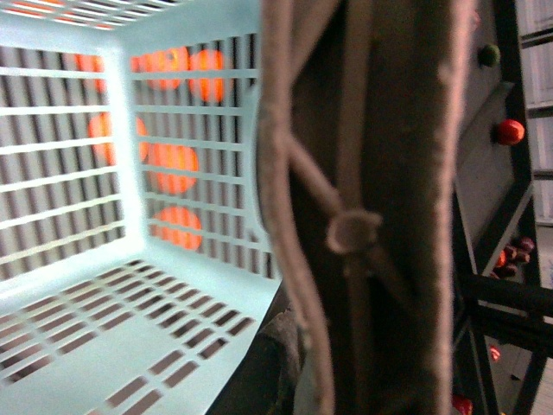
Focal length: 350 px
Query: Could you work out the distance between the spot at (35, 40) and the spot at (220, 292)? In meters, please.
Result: 0.238 meters
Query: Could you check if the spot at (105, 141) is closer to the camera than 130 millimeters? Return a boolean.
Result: false
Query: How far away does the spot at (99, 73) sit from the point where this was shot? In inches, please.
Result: 11.4 inches
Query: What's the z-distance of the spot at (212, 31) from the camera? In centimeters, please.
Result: 24.9 centimeters
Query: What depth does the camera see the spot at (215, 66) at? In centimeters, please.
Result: 26.4 centimeters
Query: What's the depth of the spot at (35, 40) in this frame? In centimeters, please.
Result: 25.0 centimeters
